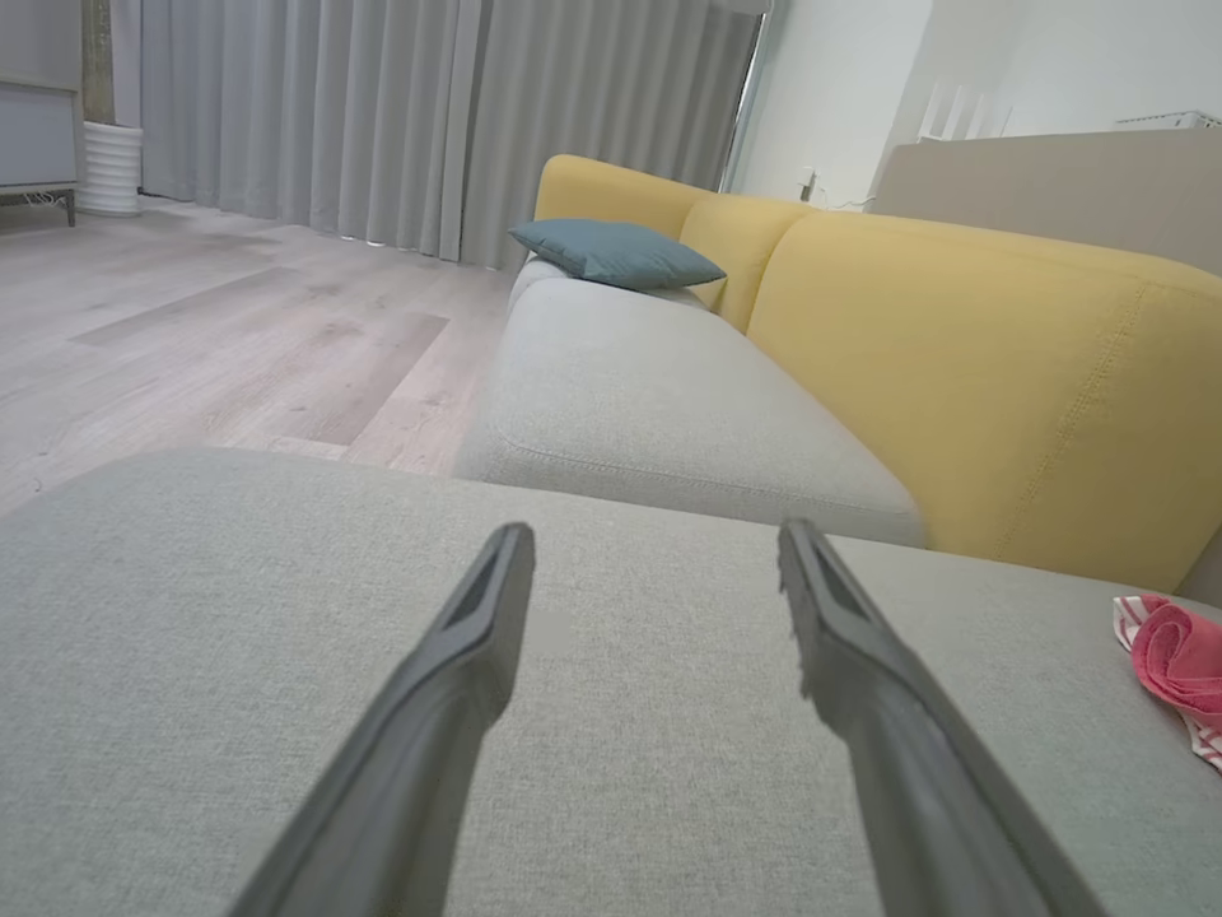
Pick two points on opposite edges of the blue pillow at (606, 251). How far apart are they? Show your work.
Real size ≈ 65.6 cm
Opposite edges: (510, 232), (725, 275)
Size in the image = sqrt((725 - 510)^2 + (275 - 232)^2) = 219 px
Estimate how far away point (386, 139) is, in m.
3.288
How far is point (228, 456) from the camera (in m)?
0.443
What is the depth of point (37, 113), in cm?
200.9
